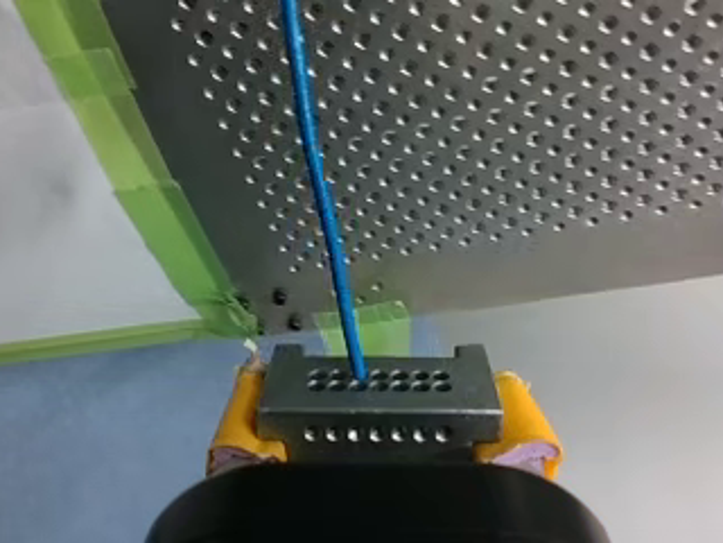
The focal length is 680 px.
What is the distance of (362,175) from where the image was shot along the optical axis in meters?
0.42

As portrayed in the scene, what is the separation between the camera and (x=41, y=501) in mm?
706

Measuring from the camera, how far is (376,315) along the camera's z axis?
0.51 meters

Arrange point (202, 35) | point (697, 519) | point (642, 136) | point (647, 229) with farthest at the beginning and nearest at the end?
1. point (697, 519)
2. point (647, 229)
3. point (642, 136)
4. point (202, 35)

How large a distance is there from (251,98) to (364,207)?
9.8cm

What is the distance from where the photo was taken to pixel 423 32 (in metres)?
0.35

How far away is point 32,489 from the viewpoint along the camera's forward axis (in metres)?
0.70

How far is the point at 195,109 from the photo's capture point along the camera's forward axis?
1.280ft

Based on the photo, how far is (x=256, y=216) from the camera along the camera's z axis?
44.5 cm

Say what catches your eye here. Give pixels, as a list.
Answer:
- grey perforated connector block (378, 415)
- blue cable (319, 193)

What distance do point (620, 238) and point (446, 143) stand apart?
0.14 metres

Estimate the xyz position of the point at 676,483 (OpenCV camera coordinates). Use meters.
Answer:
(0.378, 0.254, 0.808)

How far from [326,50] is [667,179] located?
213 mm

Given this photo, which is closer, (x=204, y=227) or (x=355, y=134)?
(x=355, y=134)

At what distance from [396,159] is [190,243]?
15.7 cm

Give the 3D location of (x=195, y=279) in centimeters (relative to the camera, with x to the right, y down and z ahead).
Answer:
(-12.0, 0.6, 49.2)

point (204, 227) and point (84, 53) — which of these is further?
point (204, 227)

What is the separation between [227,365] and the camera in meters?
0.67
